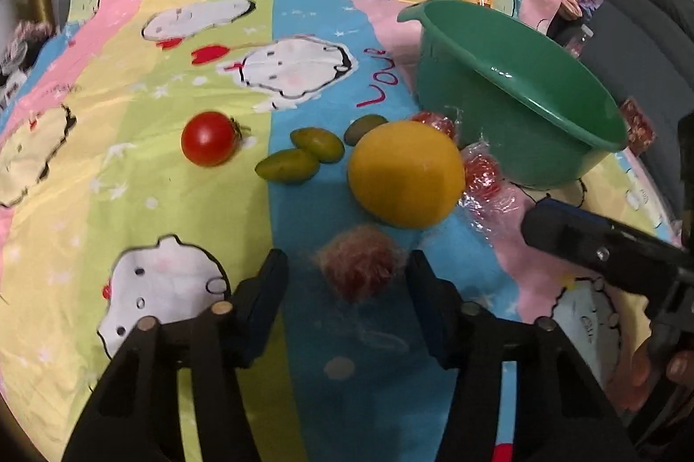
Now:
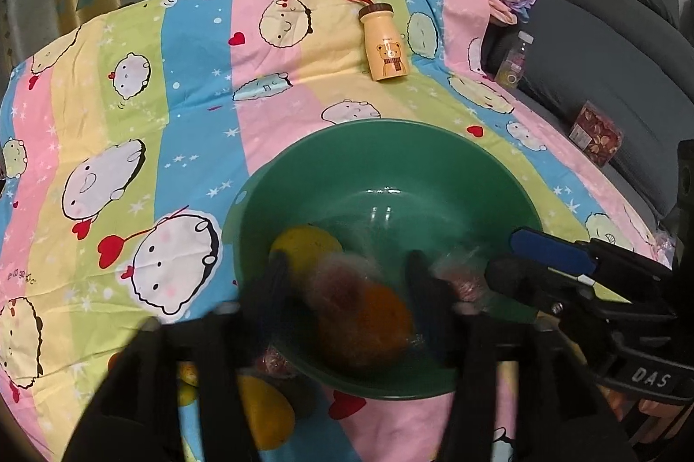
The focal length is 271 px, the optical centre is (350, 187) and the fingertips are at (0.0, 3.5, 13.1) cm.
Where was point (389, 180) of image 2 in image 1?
[493, 62]
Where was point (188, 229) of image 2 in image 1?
[315, 47]
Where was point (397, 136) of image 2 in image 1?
[508, 30]
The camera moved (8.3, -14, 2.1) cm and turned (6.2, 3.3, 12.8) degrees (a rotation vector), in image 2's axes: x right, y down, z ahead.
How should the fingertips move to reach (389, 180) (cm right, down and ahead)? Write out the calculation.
Match in image 1: (493, 62)
Lens distortion: too large to triangulate
Depth by eye ≈ 25.7 cm
Right of the camera = (x - centre x) × depth / focal length = (389 - 350) × 25.7 / 271 = 3.7 cm
Down from the camera = (y - centre y) × depth / focal length = (180 - 187) × 25.7 / 271 = -0.7 cm
From the fingertips = (right, down, depth) - fingertips = (3.7, -0.7, 25.7) - (0.0, 3.5, 13.1) = (3.7, -4.2, 12.6) cm
Between the fingers? no
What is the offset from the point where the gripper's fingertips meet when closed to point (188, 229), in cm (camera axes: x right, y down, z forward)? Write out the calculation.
Match in image 1: (315, 47)
Lens distortion: too large to triangulate
Depth by eye ≈ 22.9 cm
Right of the camera ≈ -15.8 cm
Down from the camera ≈ 4.0 cm
From the fingertips = (right, down, depth) - fingertips = (-15.8, 4.0, 22.9) - (0.0, 3.5, 13.1) = (-15.8, 0.5, 9.8) cm
Between the fingers? no
